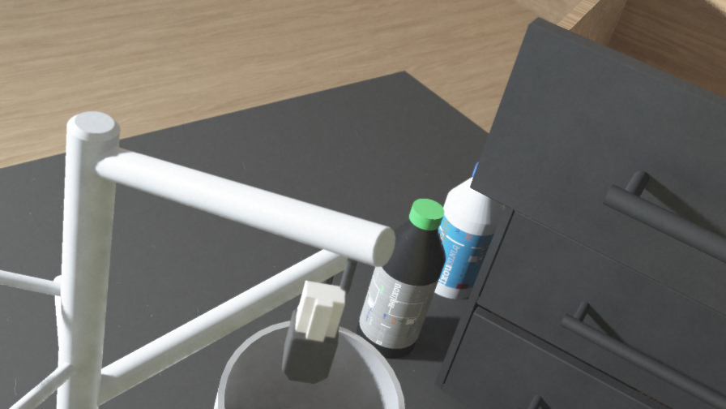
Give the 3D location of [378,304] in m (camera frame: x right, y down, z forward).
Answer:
(0.015, 0.096, 0.881)

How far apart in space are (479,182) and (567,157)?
0.183 ft

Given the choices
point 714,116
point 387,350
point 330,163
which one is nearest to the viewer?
point 714,116

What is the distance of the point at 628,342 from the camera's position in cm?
75.3

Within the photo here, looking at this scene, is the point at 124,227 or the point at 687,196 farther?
the point at 124,227

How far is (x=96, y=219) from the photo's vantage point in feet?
1.044

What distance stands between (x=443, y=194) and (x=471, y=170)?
0.080 meters

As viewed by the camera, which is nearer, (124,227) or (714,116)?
(714,116)

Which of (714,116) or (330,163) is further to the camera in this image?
(330,163)

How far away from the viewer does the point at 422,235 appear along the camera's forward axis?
839mm

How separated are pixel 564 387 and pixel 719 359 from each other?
0.140 m

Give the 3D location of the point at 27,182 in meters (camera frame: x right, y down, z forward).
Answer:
(-0.365, -0.023, 1.001)

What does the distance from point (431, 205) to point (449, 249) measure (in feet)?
0.458

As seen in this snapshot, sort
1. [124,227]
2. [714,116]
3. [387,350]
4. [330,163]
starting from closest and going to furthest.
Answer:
[714,116], [387,350], [124,227], [330,163]

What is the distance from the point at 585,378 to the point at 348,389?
1.200 feet

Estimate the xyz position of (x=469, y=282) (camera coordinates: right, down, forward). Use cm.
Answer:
(11.6, 8.5, 99.7)

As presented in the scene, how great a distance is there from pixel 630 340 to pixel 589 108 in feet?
1.112

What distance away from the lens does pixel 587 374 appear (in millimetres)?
788

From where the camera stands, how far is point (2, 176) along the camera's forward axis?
100.0 centimetres

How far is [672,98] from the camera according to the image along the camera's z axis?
44.7 centimetres

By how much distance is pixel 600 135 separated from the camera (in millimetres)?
474

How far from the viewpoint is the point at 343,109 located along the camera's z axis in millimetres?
1270

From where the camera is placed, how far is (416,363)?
91.6cm
